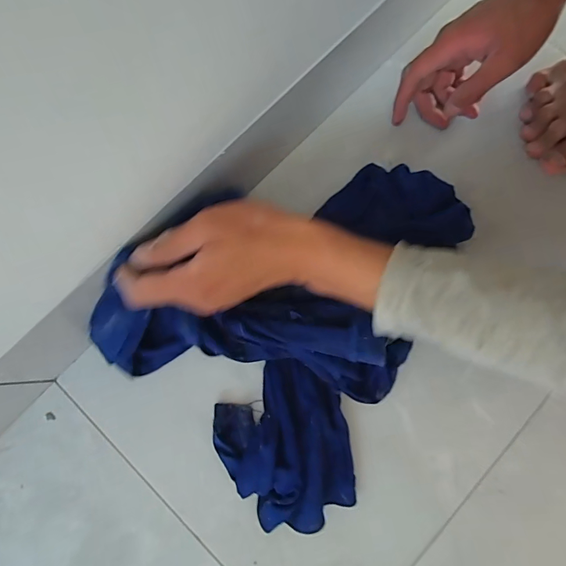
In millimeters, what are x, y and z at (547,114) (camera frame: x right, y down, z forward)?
(260, -165, 391)

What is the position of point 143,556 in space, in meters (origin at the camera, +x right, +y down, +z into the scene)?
(-0.119, 0.233, 0.340)

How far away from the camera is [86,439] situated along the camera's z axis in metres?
0.358

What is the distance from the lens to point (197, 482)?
352 millimetres

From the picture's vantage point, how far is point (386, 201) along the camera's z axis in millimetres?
342

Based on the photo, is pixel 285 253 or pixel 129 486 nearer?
pixel 285 253

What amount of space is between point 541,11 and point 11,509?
611mm

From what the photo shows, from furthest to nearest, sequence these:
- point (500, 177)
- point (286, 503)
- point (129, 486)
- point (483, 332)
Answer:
point (500, 177) > point (129, 486) > point (286, 503) > point (483, 332)

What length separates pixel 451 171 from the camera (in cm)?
40.7

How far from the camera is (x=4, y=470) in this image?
354 mm

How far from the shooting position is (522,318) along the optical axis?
23.4 cm

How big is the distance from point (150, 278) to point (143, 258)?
0.054 feet

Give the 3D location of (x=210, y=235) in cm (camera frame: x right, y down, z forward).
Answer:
(-5.0, -3.2, 27.2)

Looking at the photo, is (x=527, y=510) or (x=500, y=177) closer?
(x=527, y=510)

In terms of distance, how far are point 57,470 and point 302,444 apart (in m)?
0.221

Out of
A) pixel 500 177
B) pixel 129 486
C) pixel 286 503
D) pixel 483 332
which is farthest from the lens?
pixel 500 177

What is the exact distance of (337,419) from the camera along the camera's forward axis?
34.2cm

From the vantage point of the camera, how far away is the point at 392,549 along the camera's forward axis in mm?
334

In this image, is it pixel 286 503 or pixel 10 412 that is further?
pixel 10 412

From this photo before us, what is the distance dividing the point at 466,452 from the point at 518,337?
17.1cm

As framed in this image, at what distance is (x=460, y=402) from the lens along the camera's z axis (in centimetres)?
36.1

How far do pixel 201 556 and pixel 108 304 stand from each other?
0.749 ft

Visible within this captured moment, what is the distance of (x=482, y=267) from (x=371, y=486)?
0.213 meters
